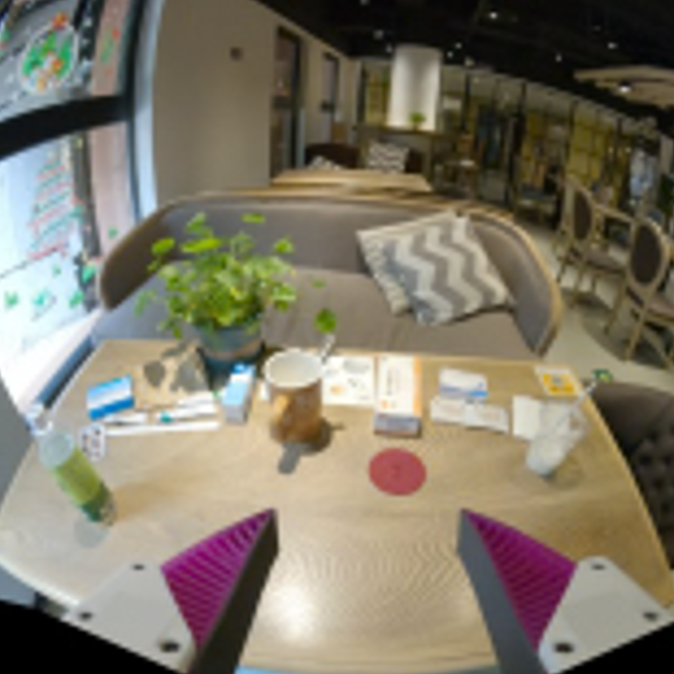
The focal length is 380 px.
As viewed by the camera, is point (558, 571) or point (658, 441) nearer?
point (558, 571)

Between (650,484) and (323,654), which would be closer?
(323,654)

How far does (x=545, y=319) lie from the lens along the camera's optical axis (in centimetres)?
118.1

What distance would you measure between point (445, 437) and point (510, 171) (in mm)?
6057

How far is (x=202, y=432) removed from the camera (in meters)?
0.609

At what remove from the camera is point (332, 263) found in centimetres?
167.4

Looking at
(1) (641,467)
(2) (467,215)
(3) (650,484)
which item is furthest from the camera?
(2) (467,215)

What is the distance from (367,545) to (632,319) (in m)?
3.361

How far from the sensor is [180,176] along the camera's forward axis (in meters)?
1.958

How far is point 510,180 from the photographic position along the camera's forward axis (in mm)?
5332

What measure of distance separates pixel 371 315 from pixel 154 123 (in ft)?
4.953

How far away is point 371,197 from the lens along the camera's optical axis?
5.227 ft

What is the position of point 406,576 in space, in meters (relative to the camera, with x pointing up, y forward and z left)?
(-0.300, 0.404, -0.083)

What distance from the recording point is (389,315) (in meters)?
1.387

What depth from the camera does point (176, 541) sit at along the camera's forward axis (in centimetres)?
43.4

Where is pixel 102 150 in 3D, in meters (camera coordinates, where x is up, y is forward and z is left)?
(0.914, 1.365, 1.136)

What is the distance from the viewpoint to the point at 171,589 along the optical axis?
0.080 m

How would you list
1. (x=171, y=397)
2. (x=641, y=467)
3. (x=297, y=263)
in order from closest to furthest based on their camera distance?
(x=171, y=397), (x=641, y=467), (x=297, y=263)

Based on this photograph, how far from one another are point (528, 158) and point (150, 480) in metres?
6.477

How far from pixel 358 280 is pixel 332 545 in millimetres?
1262

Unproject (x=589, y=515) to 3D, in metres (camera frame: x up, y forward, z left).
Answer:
(-0.277, 0.454, -0.397)

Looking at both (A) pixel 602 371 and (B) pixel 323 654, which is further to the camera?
(A) pixel 602 371

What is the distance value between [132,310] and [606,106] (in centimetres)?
657.0
